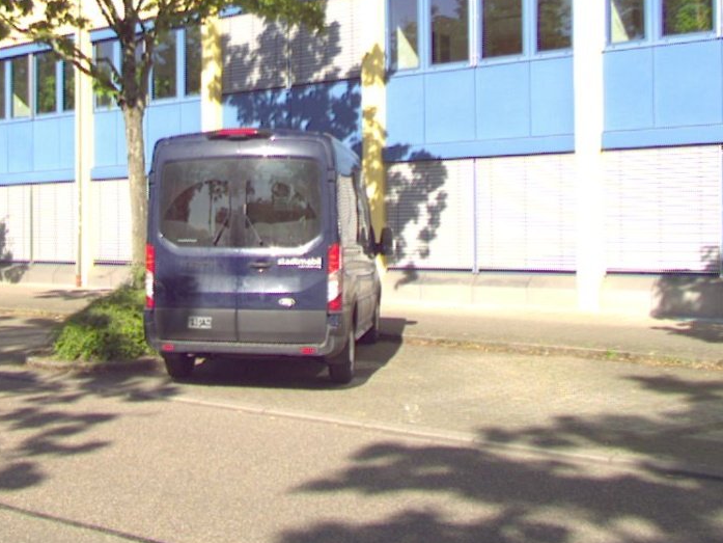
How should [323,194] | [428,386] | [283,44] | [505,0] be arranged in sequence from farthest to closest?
[505,0] → [283,44] → [428,386] → [323,194]

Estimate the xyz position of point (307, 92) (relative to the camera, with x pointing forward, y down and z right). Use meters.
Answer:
(20.59, -3.44, -1.09)

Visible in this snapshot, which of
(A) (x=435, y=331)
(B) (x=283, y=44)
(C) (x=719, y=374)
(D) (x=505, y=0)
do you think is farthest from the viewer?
(D) (x=505, y=0)

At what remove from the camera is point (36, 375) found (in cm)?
1114

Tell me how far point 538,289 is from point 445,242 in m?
1.94

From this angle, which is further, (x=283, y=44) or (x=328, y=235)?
(x=283, y=44)

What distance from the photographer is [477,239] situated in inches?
743

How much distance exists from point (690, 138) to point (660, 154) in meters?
0.51

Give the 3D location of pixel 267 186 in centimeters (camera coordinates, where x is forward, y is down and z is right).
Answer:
(977, -78, -90)

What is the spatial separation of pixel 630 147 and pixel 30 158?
1467 centimetres

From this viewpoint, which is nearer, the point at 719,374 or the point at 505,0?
the point at 719,374

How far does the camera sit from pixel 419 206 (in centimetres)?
1939

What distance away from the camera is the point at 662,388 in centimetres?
1085

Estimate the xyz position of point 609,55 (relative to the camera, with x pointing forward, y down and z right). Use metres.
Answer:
(17.60, -3.43, 3.92)

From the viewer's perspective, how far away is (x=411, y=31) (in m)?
20.9

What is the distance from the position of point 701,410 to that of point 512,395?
1632mm

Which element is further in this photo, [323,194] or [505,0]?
[505,0]

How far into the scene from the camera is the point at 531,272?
1841cm

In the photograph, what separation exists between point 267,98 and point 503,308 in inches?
256

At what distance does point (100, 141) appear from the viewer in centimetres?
2375

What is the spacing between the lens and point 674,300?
17030 millimetres

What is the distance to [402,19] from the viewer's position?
20611mm

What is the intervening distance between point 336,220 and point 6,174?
1825 cm
